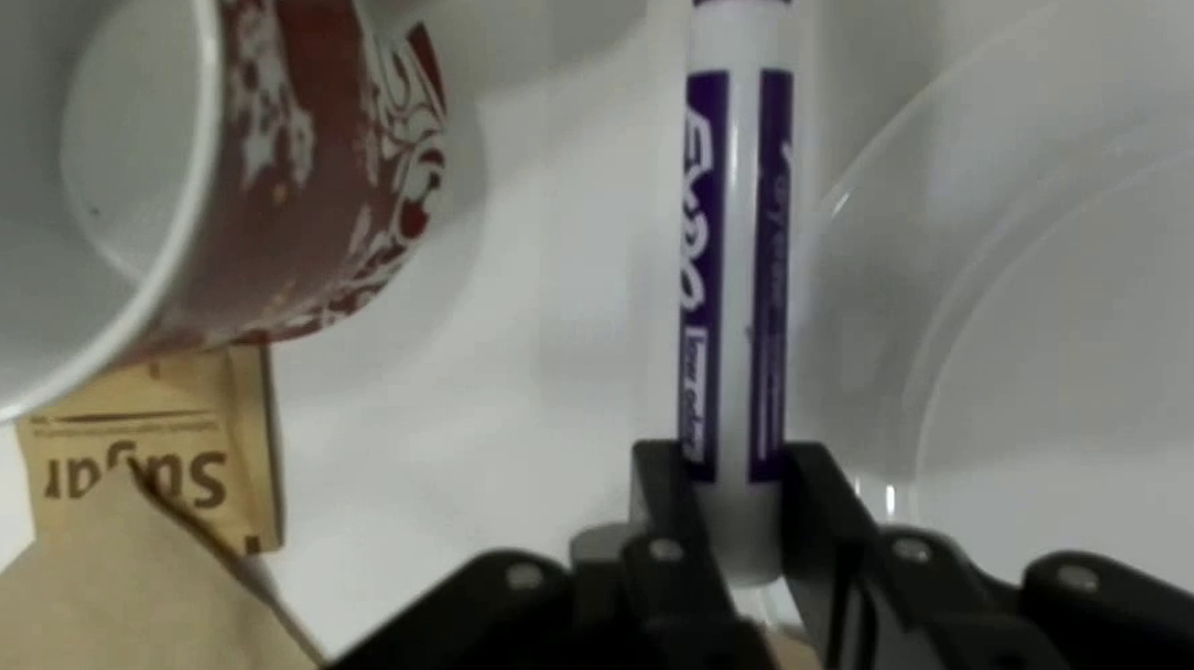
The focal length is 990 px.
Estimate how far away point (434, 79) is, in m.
0.19
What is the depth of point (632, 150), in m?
0.20
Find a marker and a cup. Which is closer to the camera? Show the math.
Marker: pixel (740, 247), depth ≈ 15.3 cm
Cup: pixel (303, 165), depth ≈ 13.2 cm
Depths: 13.2 < 15.3
Answer: cup
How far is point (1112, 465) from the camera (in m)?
0.19
